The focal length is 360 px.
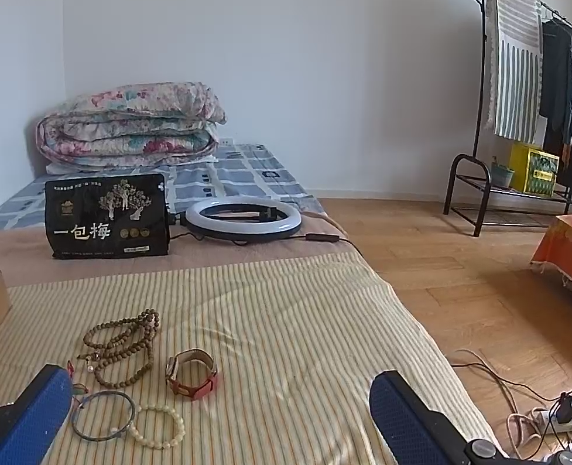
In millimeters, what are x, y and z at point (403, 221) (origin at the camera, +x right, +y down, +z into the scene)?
(626, -64, 1851)

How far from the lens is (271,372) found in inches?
15.47

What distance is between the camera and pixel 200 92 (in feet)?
4.117

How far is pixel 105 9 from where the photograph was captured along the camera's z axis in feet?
4.507

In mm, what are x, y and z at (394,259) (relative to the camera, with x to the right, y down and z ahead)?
(455, 103, 1448)

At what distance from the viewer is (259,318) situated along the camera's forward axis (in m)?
0.483

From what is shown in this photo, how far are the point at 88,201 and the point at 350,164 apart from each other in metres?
1.657

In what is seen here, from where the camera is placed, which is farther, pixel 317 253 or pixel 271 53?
pixel 271 53

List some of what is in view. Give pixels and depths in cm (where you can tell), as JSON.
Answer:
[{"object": "thin bangle", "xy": [102, 416]}, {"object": "striped blanket", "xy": [244, 442], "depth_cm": 30.0}, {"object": "watch", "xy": [192, 375], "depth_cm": 37.5}]

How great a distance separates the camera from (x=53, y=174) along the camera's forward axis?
119.7cm

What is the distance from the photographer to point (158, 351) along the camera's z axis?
0.399 m

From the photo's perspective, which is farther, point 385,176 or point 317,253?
point 385,176

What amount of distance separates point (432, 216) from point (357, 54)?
3.255 feet

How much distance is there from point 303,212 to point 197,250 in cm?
31.0

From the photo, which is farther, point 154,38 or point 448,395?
point 154,38

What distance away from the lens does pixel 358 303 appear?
531mm

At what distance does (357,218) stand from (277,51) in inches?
37.12

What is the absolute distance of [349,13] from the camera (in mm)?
1678
